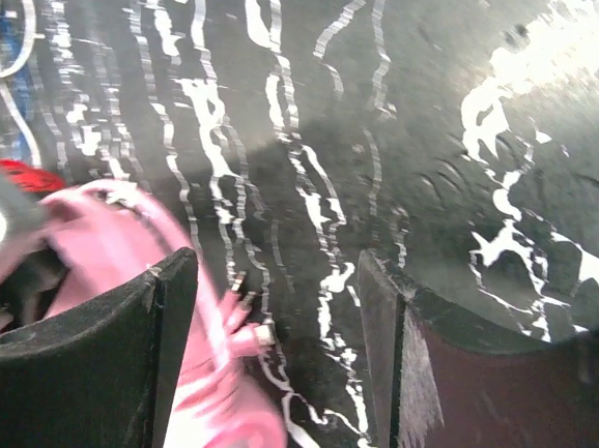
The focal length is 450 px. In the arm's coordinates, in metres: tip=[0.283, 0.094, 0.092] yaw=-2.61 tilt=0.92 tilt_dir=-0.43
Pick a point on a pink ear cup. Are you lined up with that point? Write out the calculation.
Pink ear cup: pixel (89, 243)
Going straight down, the gripper lands at: (380, 218)
Offset right in the picture ≈ -0.118 m
Offset up in the picture ≈ -0.013 m
Picture right, in the arm's axes = (cos(yaw), sin(yaw)) = (cos(-2.61), sin(-2.61)) = (-0.862, -0.507)
Picture up, in the arm's axes = (-sin(yaw), cos(yaw)) = (0.507, -0.862)
Move = offset right * picture right + offset up * picture up = -0.118 * (-0.862, -0.507) + (-0.013) * (0.507, -0.862) = (0.095, 0.071) m
Goal = tip + move = (0.283, 0.094) + (0.095, 0.071) = (0.378, 0.165) m
Length of the move = sqrt(0.095^2 + 0.071^2) = 0.119 m
Lined up (within 0.02 m)? 0.119 >= 0.02, so no
